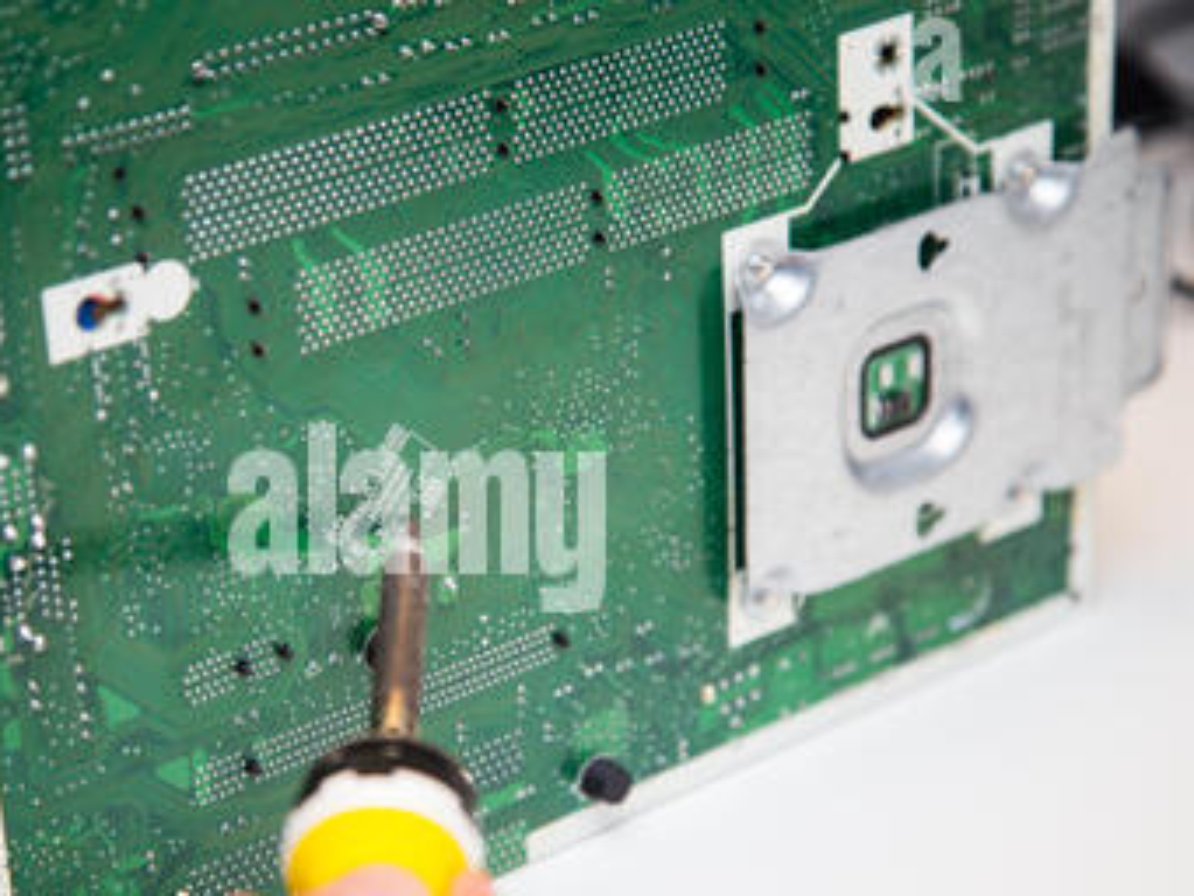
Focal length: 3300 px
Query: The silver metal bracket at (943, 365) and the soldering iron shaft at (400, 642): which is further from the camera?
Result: The silver metal bracket sits farther back.
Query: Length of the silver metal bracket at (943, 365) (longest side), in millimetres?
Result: Around 107 mm long.
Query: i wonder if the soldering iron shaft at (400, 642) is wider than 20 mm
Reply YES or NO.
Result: NO
